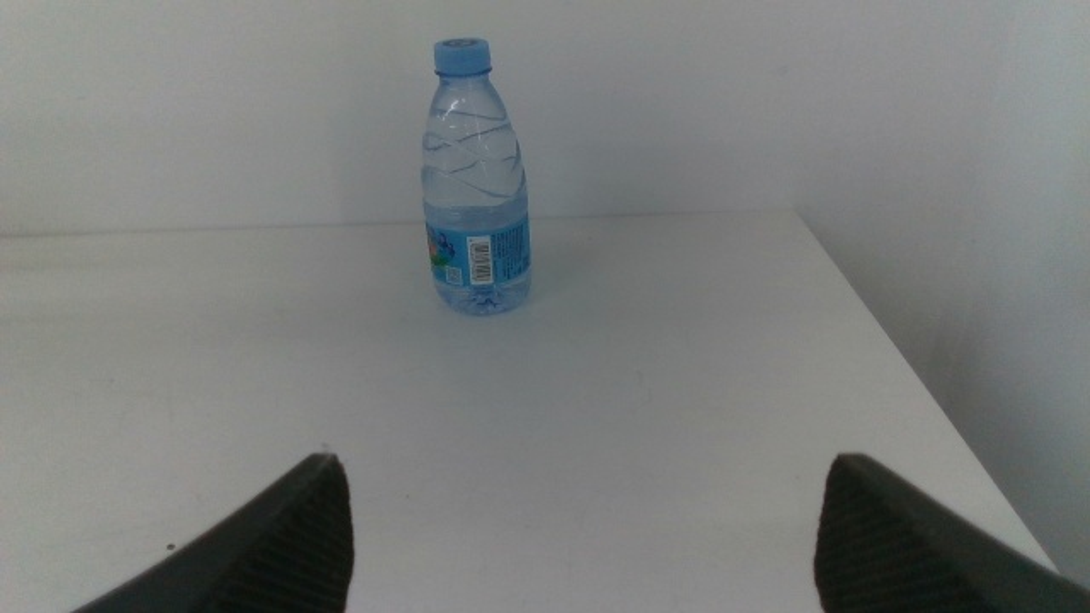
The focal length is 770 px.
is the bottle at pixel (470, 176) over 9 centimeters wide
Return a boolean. False
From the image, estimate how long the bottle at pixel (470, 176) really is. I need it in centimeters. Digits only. 16.7
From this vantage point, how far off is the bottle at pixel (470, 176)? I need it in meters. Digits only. 0.461
